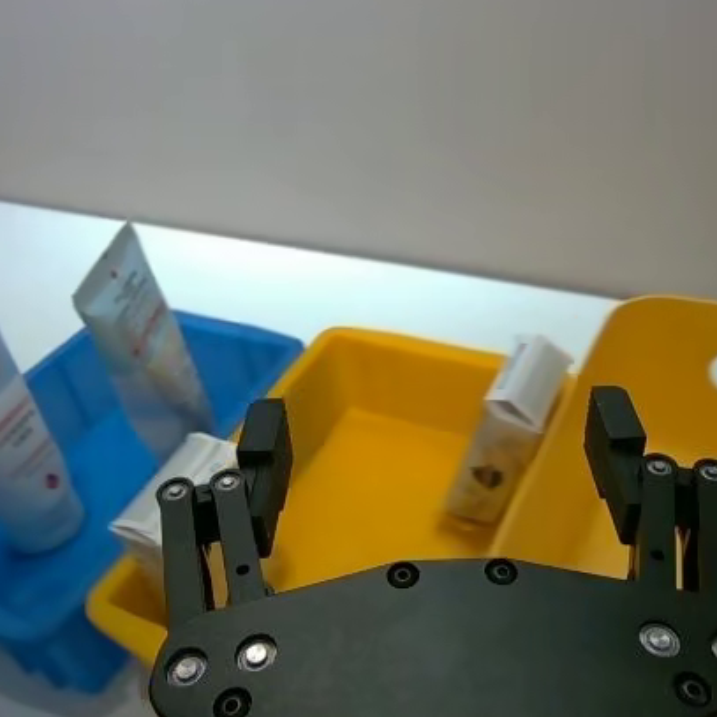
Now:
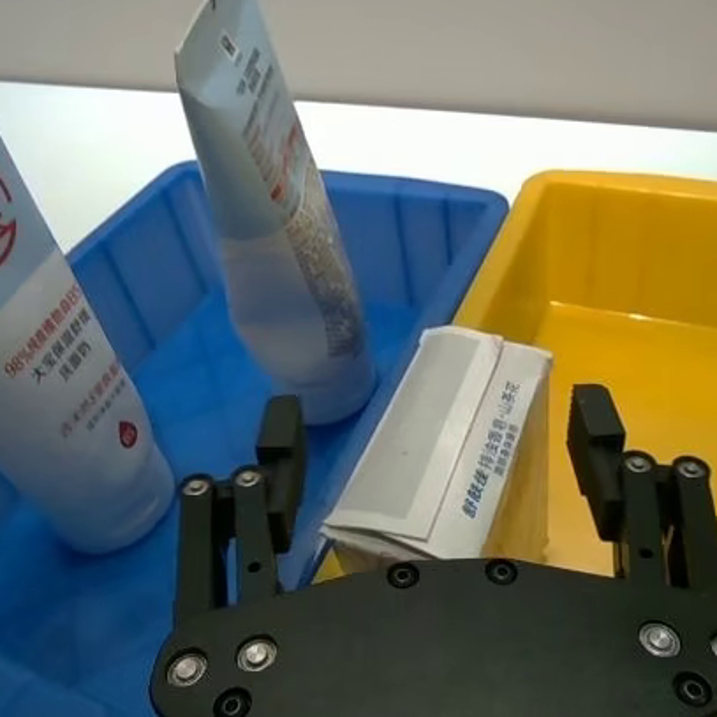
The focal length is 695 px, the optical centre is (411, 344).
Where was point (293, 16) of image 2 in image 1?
[227, 181]
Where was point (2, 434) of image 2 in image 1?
out of view
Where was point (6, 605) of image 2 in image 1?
out of view
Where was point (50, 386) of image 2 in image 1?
[6, 452]
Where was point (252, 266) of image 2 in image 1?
[128, 388]
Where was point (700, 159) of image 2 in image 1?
[488, 306]
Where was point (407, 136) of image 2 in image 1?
[298, 274]
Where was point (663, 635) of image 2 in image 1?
on the gripper
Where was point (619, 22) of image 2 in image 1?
[440, 206]
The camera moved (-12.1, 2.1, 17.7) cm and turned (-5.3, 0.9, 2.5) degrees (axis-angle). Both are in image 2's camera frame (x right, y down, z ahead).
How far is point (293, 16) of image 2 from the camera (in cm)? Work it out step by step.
Same point in image 1: (227, 181)
Lens distortion: small
Without the rotation = (227, 181) rotated by (5.3, -0.9, -2.5) degrees = (202, 119)
Parallax in y = 119 - 16 = 103 px
Pixels from centre = 119 - 344 = -225 px
Depth = (focal length · move down - pixels from centre · move ahead) / parallax = (695 · 2.1 - (-225) · 17.7) / 103 = (1459.5 - (-3982.5)) / 103 = 5442 / 103 = 52.8 cm
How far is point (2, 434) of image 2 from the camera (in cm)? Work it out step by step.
Same point in image 1: out of view, so can't triangulate
Depth by eye ≈ 21.6 cm
